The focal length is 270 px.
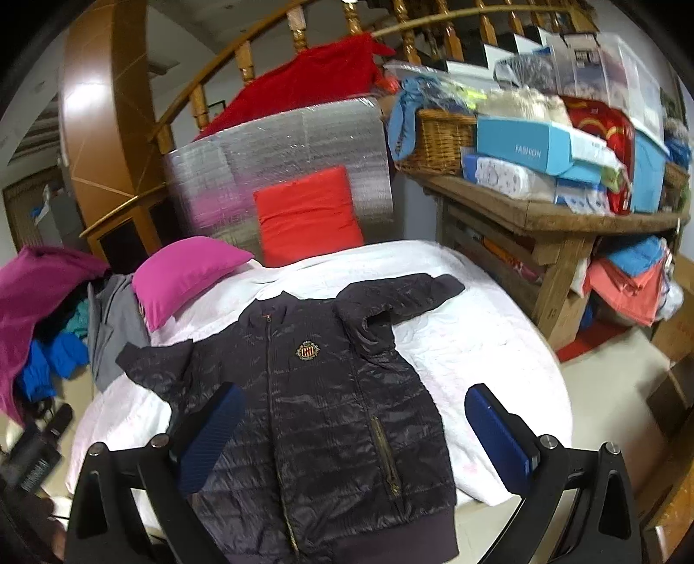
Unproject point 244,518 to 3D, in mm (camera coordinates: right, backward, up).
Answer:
(-157, -275, -310)

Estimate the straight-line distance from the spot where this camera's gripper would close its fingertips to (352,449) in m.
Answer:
0.296

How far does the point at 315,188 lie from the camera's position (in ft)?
3.384

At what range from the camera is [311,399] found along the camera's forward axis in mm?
443

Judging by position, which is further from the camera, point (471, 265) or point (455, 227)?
point (455, 227)

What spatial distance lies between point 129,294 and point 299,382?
2.504 feet

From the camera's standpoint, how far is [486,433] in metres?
0.088

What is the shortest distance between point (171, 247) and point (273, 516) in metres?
0.866

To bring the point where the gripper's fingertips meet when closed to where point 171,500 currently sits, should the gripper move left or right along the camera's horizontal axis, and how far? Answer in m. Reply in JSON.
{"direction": "left", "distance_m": 0.048}

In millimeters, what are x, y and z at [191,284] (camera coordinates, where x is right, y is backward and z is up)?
(-478, -695, 64)

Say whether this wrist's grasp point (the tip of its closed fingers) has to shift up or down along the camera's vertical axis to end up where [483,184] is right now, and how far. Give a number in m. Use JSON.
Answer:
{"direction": "up", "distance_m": 0.357}

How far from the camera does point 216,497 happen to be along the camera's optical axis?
300 mm

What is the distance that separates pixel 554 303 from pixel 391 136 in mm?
694

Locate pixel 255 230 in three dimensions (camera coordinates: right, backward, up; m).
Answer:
(-0.454, -1.174, 0.357)

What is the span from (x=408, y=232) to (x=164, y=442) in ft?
4.437

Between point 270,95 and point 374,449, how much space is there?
124.3cm

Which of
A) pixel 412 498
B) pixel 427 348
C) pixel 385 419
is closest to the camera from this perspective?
pixel 412 498

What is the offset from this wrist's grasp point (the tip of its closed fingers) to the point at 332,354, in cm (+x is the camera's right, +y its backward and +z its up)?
(-4.0, -40.4, -6.2)

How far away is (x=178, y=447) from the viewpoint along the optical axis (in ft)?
0.210

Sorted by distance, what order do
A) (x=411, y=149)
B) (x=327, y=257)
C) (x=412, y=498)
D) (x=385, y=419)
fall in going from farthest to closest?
1. (x=327, y=257)
2. (x=411, y=149)
3. (x=385, y=419)
4. (x=412, y=498)

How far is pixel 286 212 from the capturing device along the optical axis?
1.028 metres

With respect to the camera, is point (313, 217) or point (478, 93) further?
point (313, 217)

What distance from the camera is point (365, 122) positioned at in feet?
3.039

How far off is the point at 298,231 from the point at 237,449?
0.825 meters

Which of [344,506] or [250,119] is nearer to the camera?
[344,506]

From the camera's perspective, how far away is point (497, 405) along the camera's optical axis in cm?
8.9

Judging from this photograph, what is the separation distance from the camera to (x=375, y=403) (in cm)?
42.0
